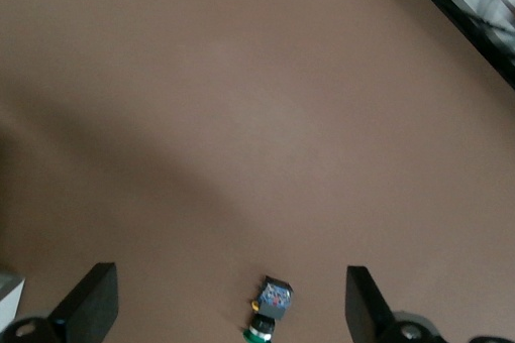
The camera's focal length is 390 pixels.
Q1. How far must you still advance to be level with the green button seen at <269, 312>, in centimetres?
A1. 28.5 cm

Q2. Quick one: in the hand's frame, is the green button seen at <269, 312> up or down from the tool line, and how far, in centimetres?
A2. Down by 19.0 cm

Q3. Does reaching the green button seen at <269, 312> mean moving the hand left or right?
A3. Right

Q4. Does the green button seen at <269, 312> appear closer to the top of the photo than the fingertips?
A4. No

